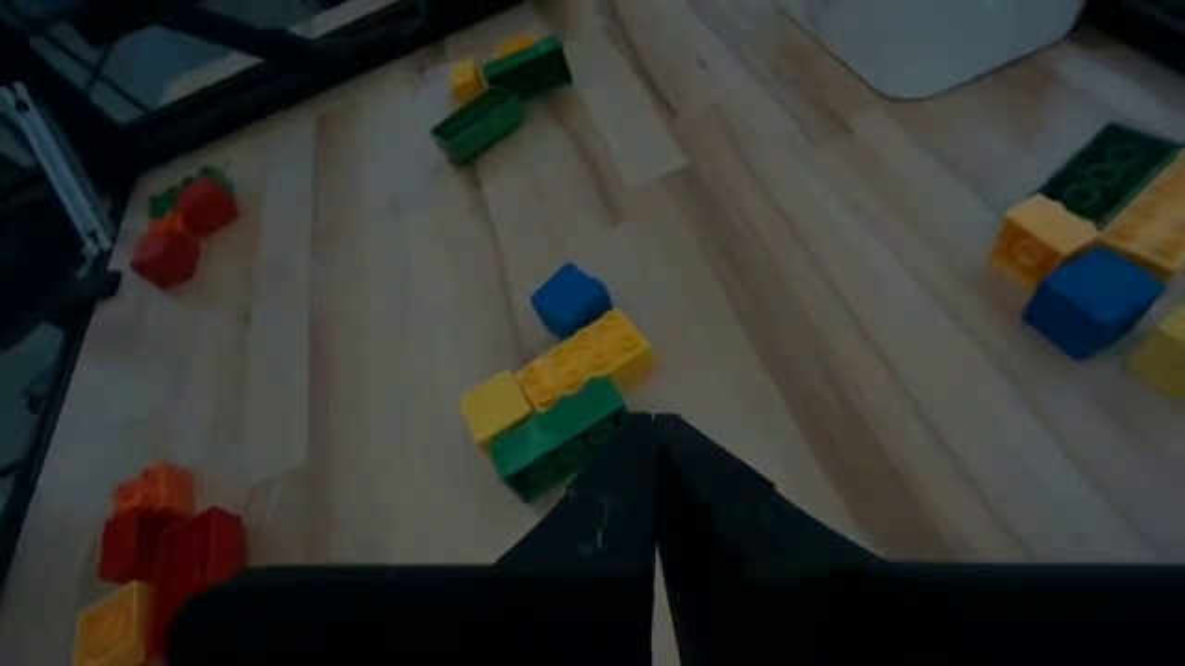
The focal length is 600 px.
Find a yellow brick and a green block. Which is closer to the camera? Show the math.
Yellow brick: pixel (606, 350), depth ≈ 29.8 cm
Green block: pixel (541, 452), depth ≈ 26.4 cm
Compare the depths: 26.4 < 29.8
Answer: green block
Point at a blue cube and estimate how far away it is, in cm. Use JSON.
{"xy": [1093, 298], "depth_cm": 23.8}
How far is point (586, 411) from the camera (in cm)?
26.9
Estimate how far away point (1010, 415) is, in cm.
25.0
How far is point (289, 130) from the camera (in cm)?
56.1
